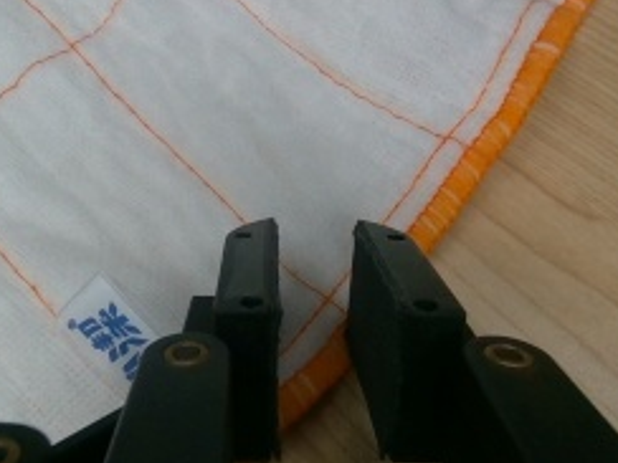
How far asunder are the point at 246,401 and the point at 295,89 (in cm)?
8.6

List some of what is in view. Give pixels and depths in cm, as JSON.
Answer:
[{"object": "hem", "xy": [497, 120], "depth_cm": 13.9}, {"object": "small blue-printed label", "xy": [105, 330], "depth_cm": 9.3}]

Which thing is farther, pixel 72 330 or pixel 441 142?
pixel 441 142

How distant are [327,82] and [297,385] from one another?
76 mm

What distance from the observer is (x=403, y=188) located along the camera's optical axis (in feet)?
0.420

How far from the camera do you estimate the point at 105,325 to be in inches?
3.66

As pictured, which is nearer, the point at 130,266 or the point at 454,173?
the point at 130,266

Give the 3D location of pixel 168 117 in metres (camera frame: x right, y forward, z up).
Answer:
(-0.034, 0.131, 0.027)

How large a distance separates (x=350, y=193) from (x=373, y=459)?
5.6 cm

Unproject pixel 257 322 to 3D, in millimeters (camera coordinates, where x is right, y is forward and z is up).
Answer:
(-7, 71, -12)

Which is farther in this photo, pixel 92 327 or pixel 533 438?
pixel 92 327

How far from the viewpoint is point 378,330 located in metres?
0.081

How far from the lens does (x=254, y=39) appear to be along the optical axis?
0.142 metres

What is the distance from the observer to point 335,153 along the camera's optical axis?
0.130 metres

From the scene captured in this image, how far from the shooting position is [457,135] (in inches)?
5.36

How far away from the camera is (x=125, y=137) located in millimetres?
127

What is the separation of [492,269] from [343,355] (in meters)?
0.045

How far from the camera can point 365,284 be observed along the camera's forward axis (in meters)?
0.088
